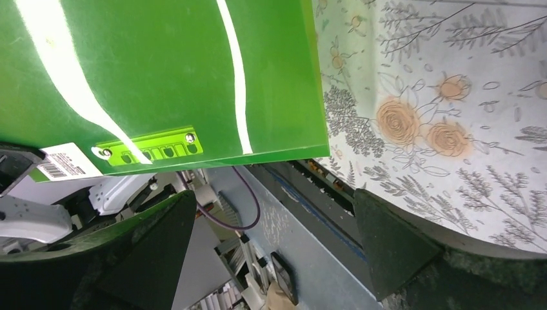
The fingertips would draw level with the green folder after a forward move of 3 inches.
